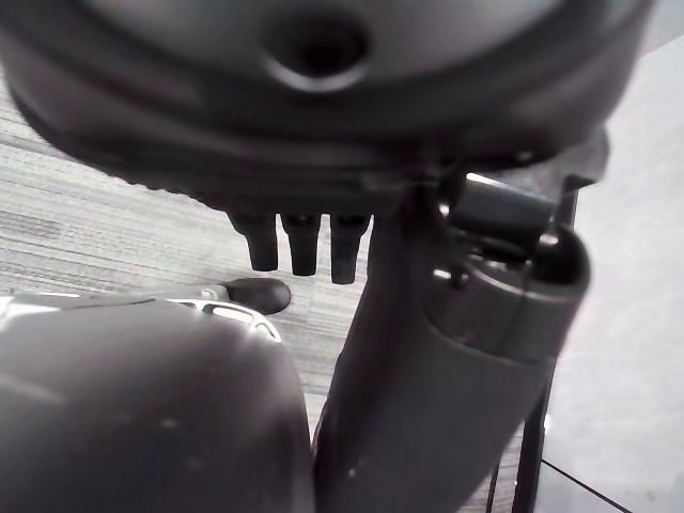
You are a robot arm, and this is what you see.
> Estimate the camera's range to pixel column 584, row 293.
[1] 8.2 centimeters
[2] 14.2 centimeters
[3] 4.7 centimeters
3
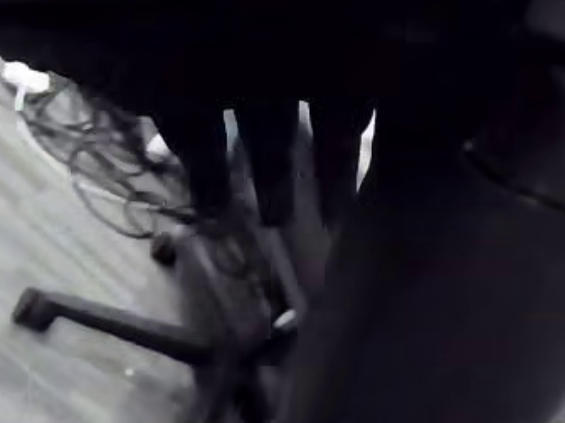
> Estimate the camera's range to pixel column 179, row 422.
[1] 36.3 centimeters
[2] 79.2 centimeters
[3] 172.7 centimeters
2
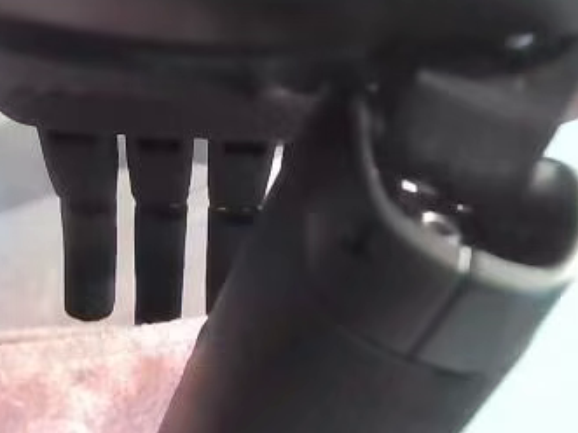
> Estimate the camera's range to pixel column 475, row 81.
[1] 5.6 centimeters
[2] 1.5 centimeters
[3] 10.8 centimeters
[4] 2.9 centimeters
1
